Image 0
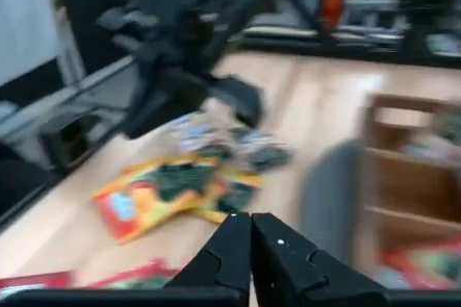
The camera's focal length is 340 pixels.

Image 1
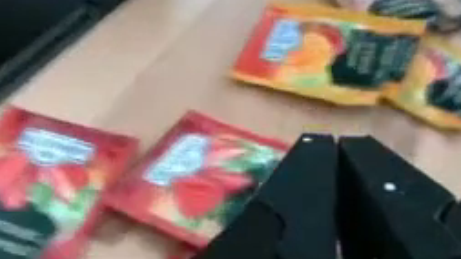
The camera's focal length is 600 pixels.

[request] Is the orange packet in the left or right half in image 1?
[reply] Right.
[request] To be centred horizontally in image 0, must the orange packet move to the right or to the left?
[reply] Right.
